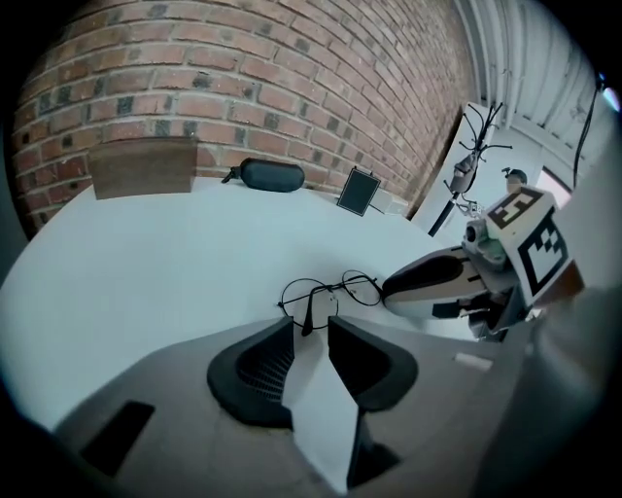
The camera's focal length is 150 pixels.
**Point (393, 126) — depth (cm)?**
49.8 centimeters

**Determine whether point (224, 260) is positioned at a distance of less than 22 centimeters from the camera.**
yes

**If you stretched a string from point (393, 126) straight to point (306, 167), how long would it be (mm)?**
474 millimeters

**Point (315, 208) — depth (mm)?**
344 millimeters

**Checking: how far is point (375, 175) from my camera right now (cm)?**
64.9 centimeters

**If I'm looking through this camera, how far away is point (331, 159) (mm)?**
473 millimeters

